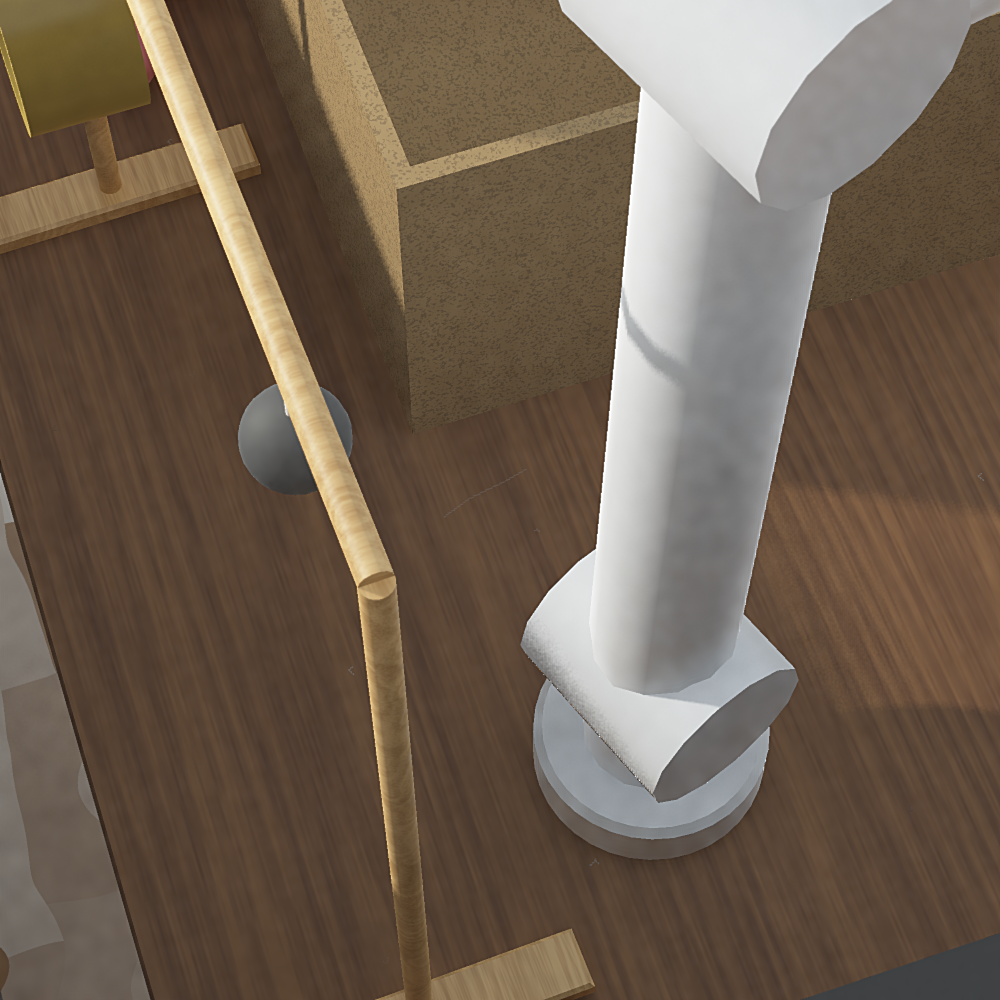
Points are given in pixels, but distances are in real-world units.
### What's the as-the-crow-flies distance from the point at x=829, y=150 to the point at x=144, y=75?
Approx. 0.32 m

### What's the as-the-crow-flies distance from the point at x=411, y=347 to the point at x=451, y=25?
Approx. 0.28 m

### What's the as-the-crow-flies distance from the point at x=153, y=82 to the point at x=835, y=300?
Approx. 0.40 m

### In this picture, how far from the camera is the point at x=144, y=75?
Approx. 1.01 m

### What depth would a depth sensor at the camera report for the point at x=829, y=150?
Approx. 0.79 m

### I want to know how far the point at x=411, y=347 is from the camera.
Approx. 1.30 m

